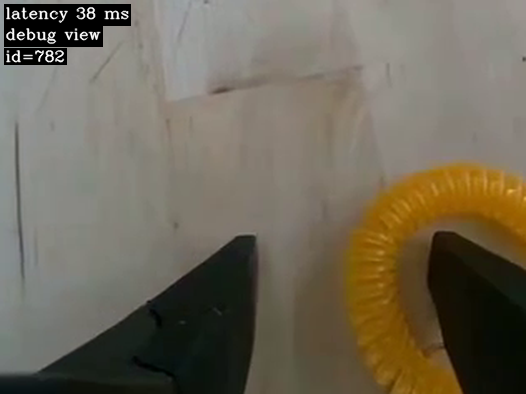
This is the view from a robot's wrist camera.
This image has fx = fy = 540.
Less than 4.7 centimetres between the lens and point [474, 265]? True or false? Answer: False
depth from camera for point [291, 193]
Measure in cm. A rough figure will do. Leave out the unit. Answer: 11
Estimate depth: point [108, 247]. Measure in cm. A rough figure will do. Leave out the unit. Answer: 11
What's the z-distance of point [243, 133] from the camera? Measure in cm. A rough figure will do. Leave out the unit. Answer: 11
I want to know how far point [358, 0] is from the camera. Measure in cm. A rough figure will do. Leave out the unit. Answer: 11
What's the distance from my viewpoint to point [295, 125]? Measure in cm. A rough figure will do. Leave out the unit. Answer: 11
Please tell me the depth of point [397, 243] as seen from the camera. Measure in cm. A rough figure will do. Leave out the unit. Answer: 10
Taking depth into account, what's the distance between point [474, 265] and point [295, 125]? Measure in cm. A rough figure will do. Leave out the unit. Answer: 5
